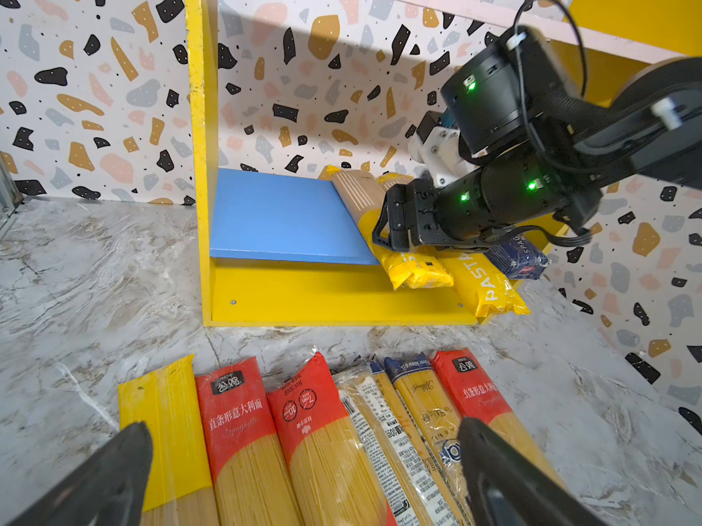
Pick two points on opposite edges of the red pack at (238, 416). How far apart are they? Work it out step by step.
Real size ≈ 7.5 cm
Edges: (203, 426), (269, 408)
Apparent size = sqrt((269 - 203)^2 + (426 - 408)^2) = 68 px
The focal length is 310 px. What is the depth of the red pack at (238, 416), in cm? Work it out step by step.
Distance = focal length * real size / apparent size = 310 * 7.5 / 68 = 34.2 cm
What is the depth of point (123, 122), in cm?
56.8
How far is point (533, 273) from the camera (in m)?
0.440
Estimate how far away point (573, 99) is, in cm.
20.4
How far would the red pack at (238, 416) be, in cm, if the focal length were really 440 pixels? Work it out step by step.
Distance = focal length * real size / apparent size = 440 * 7.5 / 68 = 48.5 cm
